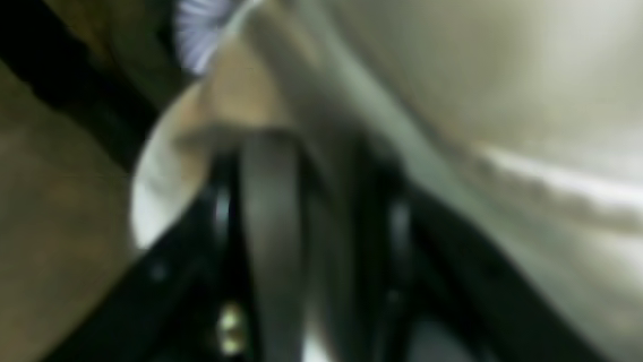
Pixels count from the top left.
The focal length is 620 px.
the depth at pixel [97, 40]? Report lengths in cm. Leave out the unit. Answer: 110.3
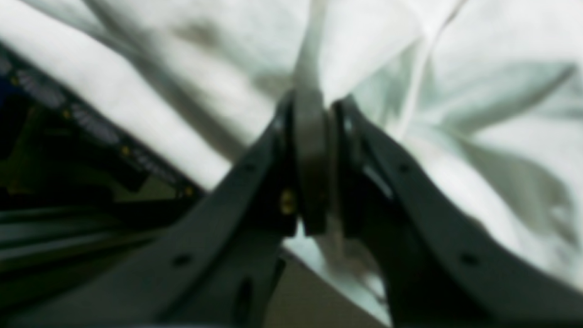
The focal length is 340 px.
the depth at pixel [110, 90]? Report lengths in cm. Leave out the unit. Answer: 14.5
